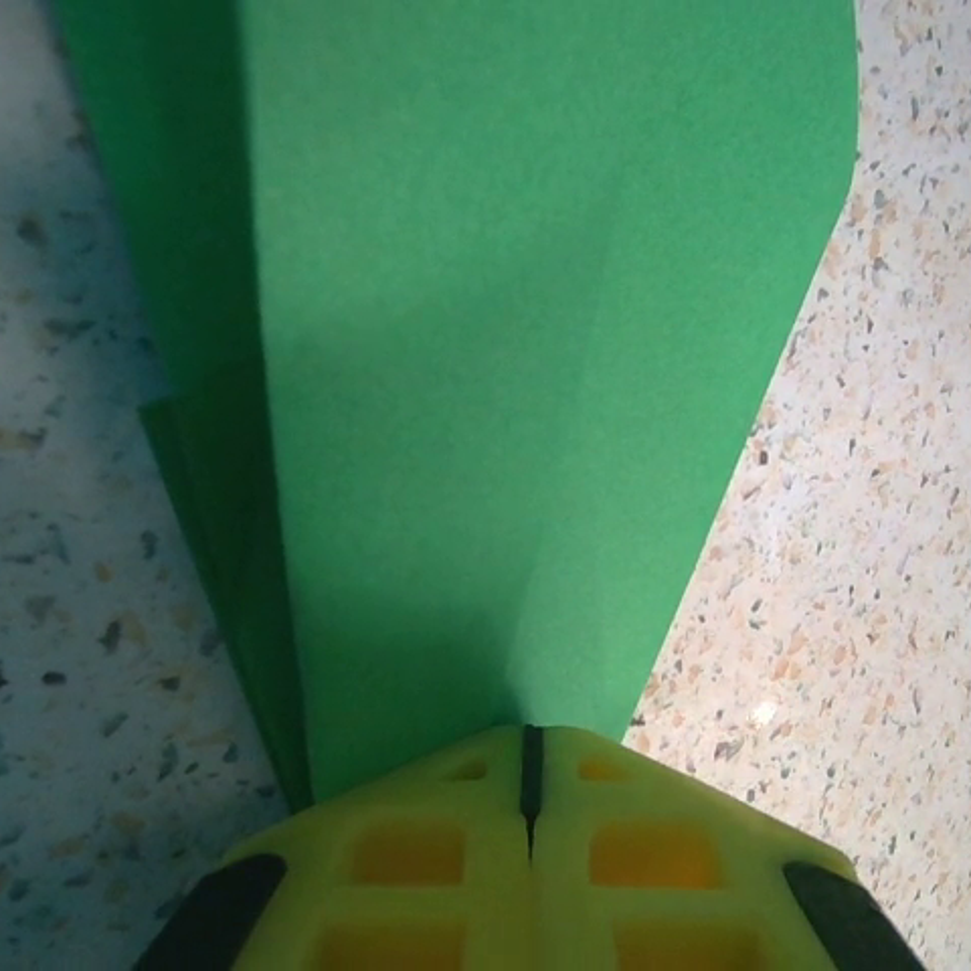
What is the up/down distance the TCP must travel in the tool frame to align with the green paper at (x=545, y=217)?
up 2.4 inches
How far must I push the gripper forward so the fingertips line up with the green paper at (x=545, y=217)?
0.3 inches
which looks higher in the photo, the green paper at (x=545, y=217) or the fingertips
the green paper at (x=545, y=217)
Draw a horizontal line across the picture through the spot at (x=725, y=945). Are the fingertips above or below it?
above
